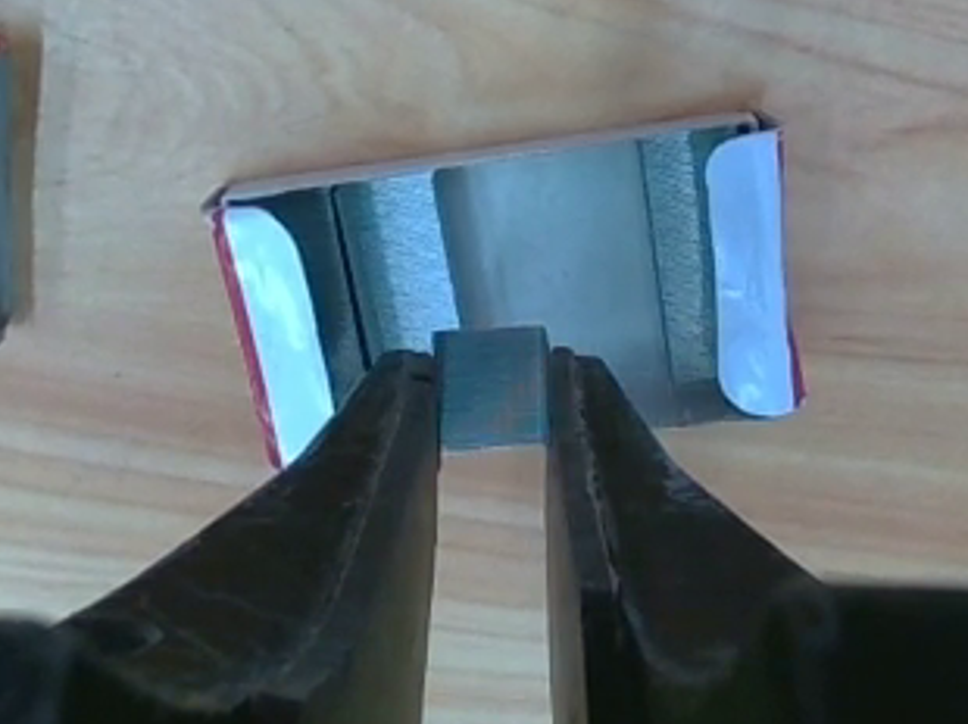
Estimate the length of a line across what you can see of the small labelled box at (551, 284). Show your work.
True size ≈ 6.7 cm
Opposite edges: (236, 314), (783, 262)
Apparent size = √((783 − 236)² + (314 − 262)²) = 549 px
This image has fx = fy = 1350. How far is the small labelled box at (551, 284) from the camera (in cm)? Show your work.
Depth = focal length × true size / apparent size = 1350 × 6.7 / 549 = 16.5 cm
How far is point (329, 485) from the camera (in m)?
0.102
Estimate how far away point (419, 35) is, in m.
0.166
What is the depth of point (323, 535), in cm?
9.2
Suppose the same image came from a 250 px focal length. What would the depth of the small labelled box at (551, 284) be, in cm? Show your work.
Depth = focal length × true size / apparent size = 250 × 6.7 / 549 = 3.1 cm
